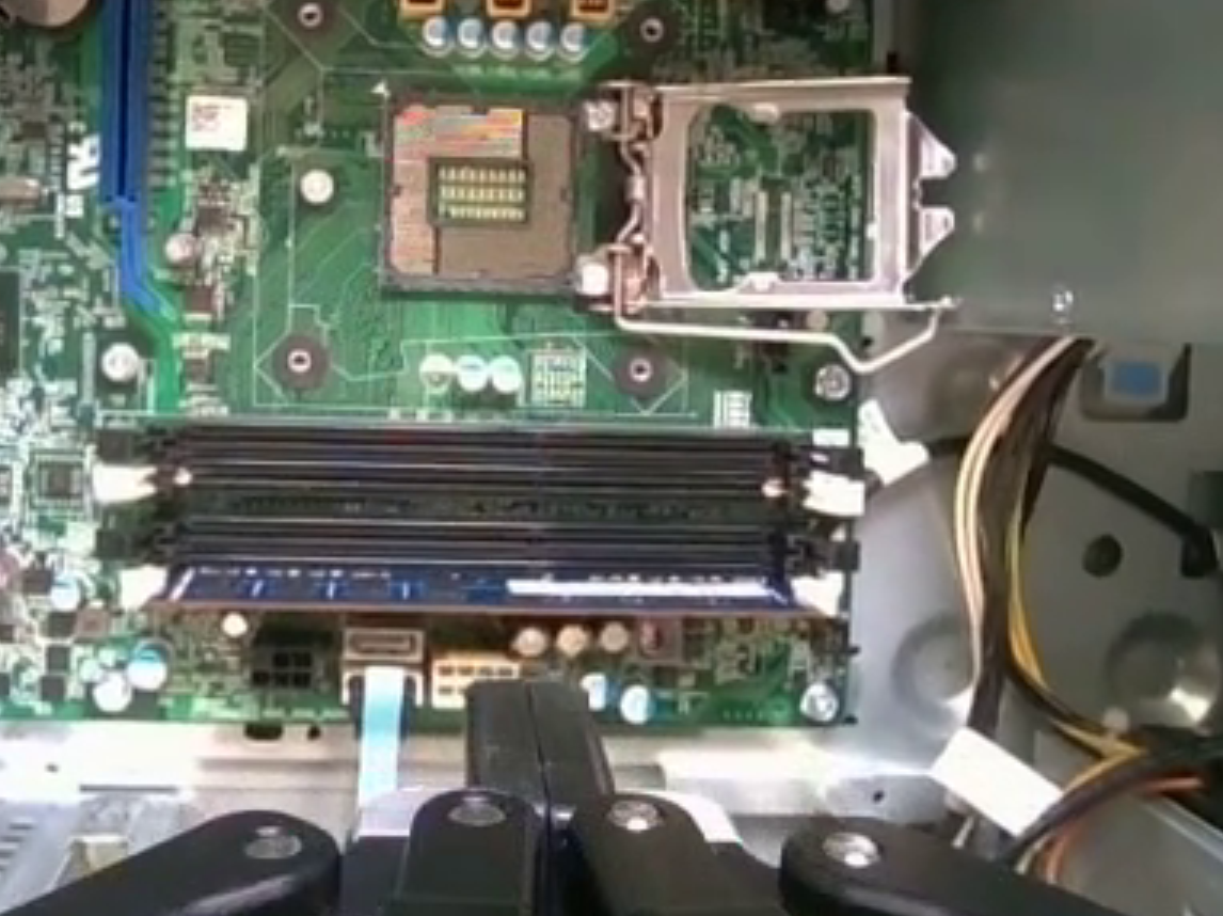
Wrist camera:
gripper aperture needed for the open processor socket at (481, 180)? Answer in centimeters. The open processor socket at (481, 180): about 4.1 centimeters.
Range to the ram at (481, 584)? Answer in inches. It's 10.5 inches away.
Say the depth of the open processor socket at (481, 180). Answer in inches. Roughly 11.0 inches from the viewpoint.
